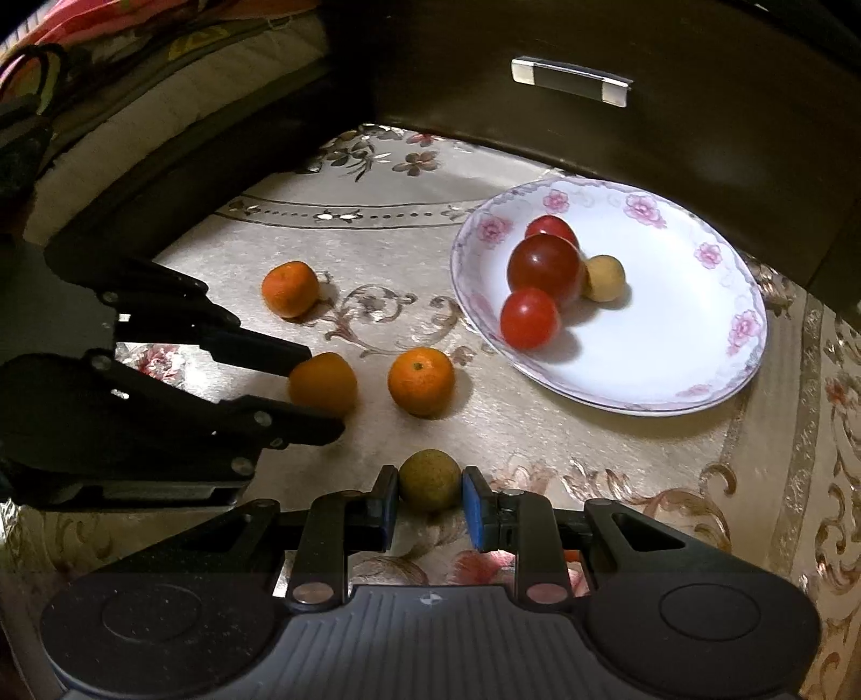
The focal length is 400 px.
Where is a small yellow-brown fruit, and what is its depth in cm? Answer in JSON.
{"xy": [429, 480], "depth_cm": 14.0}
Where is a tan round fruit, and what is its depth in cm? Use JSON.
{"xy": [604, 278], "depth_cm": 19.3}
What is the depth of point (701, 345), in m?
0.182
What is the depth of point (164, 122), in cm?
24.2
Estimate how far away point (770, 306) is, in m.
0.201
